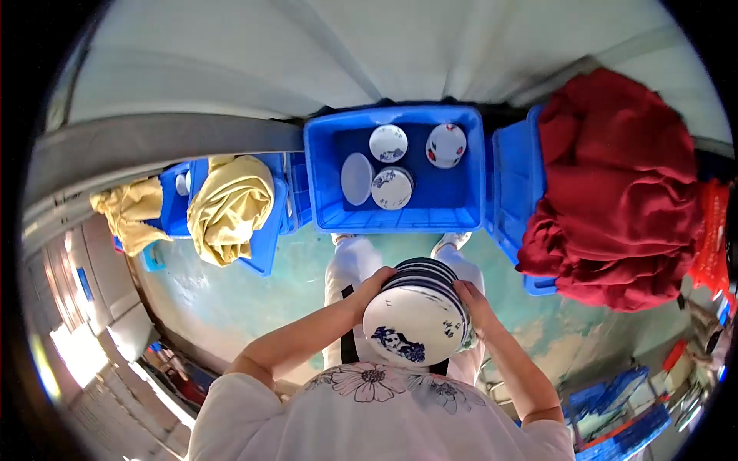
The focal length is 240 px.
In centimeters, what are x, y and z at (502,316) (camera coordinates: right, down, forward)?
(67.4, 44.8, 118.6)

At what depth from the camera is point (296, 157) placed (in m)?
0.82

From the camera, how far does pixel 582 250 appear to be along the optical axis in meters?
0.37

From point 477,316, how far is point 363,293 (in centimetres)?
18.7

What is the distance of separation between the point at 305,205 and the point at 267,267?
302 mm

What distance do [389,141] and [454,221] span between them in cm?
40.1

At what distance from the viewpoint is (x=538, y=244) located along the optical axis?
43.6 cm

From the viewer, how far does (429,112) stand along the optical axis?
0.79m

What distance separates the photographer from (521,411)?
0.903ft

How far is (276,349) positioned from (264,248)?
677 mm

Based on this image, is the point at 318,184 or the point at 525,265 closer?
the point at 525,265

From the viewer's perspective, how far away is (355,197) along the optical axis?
995 millimetres

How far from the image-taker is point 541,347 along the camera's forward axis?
48.04 inches

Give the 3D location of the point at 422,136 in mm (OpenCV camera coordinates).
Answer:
(155, -428, 917)

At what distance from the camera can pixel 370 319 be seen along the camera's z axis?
1.161 feet

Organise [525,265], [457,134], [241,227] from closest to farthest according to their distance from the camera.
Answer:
[525,265]
[241,227]
[457,134]

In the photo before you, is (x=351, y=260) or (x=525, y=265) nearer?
(x=525, y=265)

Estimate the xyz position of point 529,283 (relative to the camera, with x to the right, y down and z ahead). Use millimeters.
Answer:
(333, 104, 468)

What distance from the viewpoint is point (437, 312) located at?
0.34 metres

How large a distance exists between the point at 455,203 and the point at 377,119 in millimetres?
471

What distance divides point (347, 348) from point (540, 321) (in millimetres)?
1316

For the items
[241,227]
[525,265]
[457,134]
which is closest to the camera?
[525,265]
